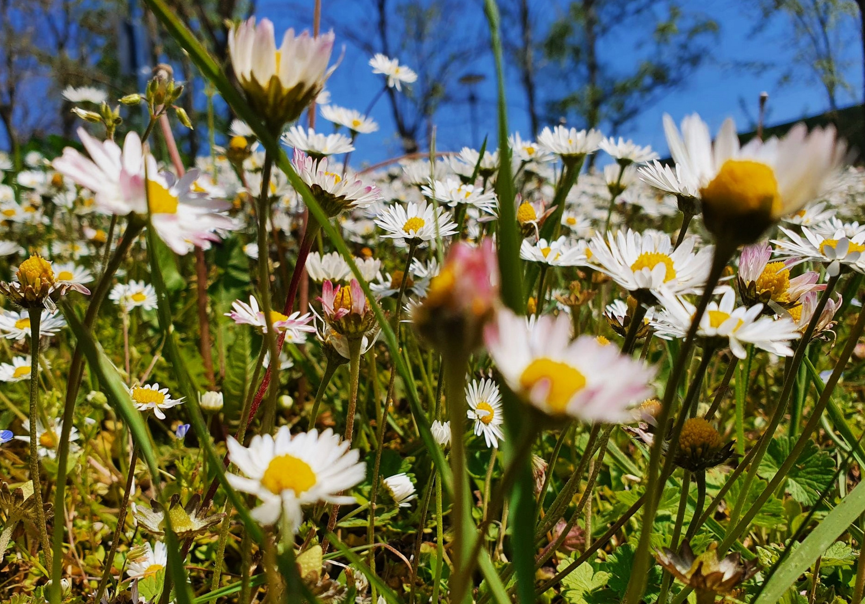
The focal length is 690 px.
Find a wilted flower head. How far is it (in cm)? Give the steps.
Location: (459, 298)
Edge pixels: (439, 349), (485, 240)
Size in the image = sqrt((485 - 439)^2 + (349 - 240)^2) = 118 px
True size: about 1.4 cm
Depth = focal length * true size / size in the image = 690 * 1.4 / 118 = 8.2 cm
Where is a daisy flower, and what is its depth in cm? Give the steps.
Location: (754, 174)
Edge pixels: (675, 162), (833, 174)
Size in the image = sqrt((833 - 675)^2 + (174 - 162)^2) = 158 px
True size: about 2.1 cm
Depth = focal length * true size / size in the image = 690 * 2.1 / 158 = 9.2 cm
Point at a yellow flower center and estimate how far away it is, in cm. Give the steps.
Location: (743, 189)
Edge pixels: (700, 189), (778, 190)
Size in the image = sqrt((778 - 700)^2 + (190 - 189)^2) = 78 px
True size: about 1.0 cm
Depth = focal length * true size / size in the image = 690 * 1.0 / 78 = 8.8 cm
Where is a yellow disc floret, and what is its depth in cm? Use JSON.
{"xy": [555, 381], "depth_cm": 8.3}
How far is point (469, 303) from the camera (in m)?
0.08
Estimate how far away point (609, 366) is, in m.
0.09
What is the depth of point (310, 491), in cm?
10.0
